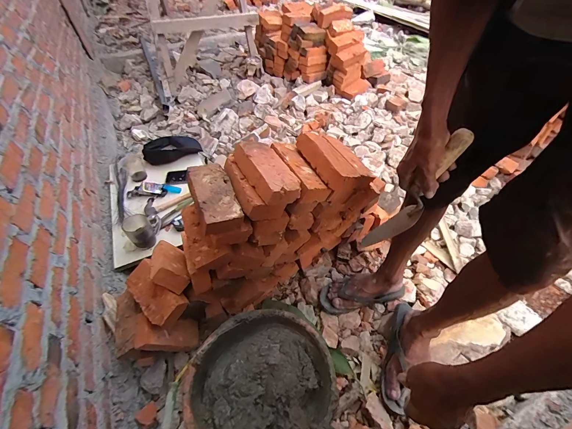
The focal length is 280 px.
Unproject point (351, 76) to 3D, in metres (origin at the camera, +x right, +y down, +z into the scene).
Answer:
(0.370, -0.775, 1.557)

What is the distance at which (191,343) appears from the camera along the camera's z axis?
70.8cm

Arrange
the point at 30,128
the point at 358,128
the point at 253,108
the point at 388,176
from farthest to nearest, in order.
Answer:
the point at 253,108
the point at 358,128
the point at 388,176
the point at 30,128

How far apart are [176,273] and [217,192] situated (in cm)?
21.3

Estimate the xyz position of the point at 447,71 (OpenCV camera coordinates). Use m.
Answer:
(0.234, -0.208, 0.402)

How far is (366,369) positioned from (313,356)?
20.6 centimetres

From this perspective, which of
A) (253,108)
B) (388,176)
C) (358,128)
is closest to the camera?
(388,176)

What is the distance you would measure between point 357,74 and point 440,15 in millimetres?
1326

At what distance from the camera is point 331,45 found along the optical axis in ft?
4.937

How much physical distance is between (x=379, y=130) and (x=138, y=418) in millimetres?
1364

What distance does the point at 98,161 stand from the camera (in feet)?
3.671

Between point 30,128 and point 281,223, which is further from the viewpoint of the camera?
point 30,128

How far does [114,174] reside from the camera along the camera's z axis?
3.475 feet

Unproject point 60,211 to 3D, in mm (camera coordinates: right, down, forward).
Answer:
(-576, -8, 710)

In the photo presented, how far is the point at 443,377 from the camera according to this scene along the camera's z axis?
35.3 centimetres

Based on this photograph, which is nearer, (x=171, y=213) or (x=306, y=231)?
(x=306, y=231)

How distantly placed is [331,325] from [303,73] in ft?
4.521

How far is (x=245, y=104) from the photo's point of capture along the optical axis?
1594 millimetres

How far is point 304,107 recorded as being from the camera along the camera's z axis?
5.089ft

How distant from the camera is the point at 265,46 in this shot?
1679 mm

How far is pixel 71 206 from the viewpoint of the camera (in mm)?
794

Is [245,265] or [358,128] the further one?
[358,128]

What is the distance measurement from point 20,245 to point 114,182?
57.0cm
